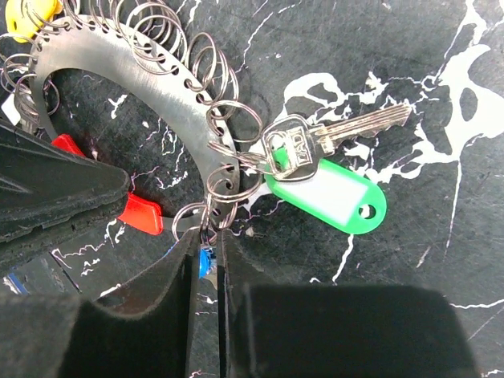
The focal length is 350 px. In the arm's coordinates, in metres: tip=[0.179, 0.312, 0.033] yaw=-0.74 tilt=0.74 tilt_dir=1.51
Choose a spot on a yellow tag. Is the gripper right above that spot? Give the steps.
Yellow tag: at (22, 26)
Where the gripper would land: (224, 224)
Offset right in the image ≈ -0.115 m
Offset up in the image ≈ 0.092 m
Image right, in the arm's axes = (cos(yaw), sin(yaw)) = (cos(-0.74), sin(-0.74)) = (0.738, -0.674)
Image up, in the arm's axes = (-sin(yaw), cos(yaw)) = (0.674, 0.738)
Move = offset right × image right + offset up × image up = -0.115 × (0.738, -0.674) + 0.092 × (0.674, 0.738) = (-0.023, 0.145) m
Goal = tip + move = (0.179, 0.312) + (-0.023, 0.145) = (0.156, 0.457) m
Length of the move = √((-0.023)² + 0.145²) = 0.147 m
Lined up (within 0.02 m)? 0.147 ≥ 0.02, so no
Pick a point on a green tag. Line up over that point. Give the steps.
Green tag: at (338, 196)
Where the gripper would land: (224, 224)
Offset right in the image ≈ 0.052 m
Offset up in the image ≈ 0.026 m
Image right, in the arm's axes = (cos(yaw), sin(yaw)) = (cos(-0.74), sin(-0.74)) = (0.738, -0.674)
Image up, in the arm's axes = (-sin(yaw), cos(yaw)) = (0.674, 0.738)
Move = offset right × image right + offset up × image up = 0.052 × (0.738, -0.674) + 0.026 × (0.674, 0.738) = (0.056, -0.016) m
Goal = tip + move = (0.179, 0.312) + (0.056, -0.016) = (0.235, 0.296) m
Length of the move = √(0.056² + (-0.016)²) = 0.058 m
Lined up to begin with (within 0.02 m)? 0.058 ≥ 0.02, so no
